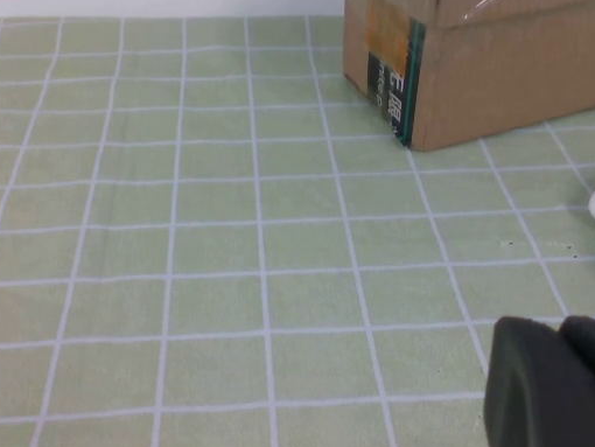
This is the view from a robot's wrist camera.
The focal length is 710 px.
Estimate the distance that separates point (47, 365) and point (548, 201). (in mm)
About 287 millimeters.
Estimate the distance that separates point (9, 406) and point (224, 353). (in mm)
About 96 millimeters.
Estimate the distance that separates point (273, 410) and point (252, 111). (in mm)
About 243 millimeters.
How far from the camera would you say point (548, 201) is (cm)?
About 41.7 centimeters.
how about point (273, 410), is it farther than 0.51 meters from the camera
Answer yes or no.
No.
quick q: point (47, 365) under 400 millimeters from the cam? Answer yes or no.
Yes.
